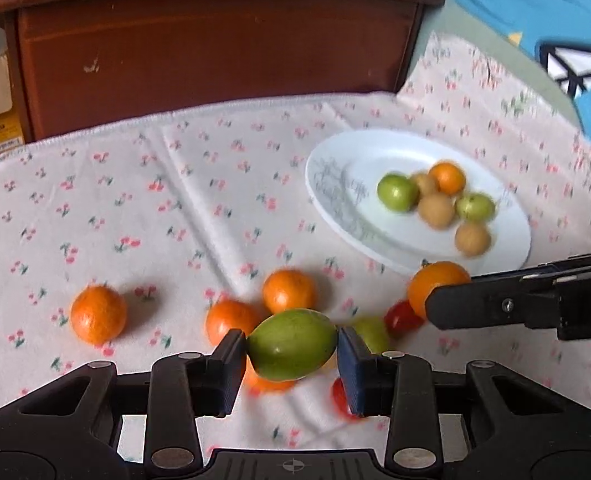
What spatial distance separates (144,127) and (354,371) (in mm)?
333

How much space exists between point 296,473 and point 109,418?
0.158 ft

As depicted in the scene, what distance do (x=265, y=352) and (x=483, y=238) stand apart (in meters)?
0.22

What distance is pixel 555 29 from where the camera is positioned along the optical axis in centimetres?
31.6

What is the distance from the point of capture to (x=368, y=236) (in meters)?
0.29

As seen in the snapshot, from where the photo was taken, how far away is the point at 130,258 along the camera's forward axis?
256 mm

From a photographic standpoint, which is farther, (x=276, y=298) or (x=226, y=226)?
(x=226, y=226)

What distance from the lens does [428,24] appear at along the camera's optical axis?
1.495 ft

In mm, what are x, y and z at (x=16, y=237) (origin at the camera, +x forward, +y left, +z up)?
(248, 200, 1)

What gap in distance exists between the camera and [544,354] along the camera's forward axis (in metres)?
0.24

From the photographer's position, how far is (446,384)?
9.2 centimetres

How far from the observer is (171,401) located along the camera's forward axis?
0.08 m

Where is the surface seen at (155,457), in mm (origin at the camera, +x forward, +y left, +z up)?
(61, 24, -37)

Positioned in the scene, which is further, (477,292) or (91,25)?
(91,25)

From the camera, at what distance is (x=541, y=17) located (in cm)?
32.5

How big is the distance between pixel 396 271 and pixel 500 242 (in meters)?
0.11

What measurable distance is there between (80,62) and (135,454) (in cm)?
30.6

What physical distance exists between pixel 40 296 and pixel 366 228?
0.23 m

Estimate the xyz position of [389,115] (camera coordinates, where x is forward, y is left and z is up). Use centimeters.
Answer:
(46.3, -11.0, 14.7)

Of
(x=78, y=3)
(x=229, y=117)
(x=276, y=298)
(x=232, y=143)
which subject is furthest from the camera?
(x=229, y=117)

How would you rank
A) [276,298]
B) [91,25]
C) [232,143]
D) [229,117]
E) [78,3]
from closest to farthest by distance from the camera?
1. [276,298]
2. [78,3]
3. [91,25]
4. [232,143]
5. [229,117]

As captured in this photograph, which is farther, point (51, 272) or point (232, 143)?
point (232, 143)

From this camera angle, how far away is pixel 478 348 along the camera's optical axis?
0.24 metres
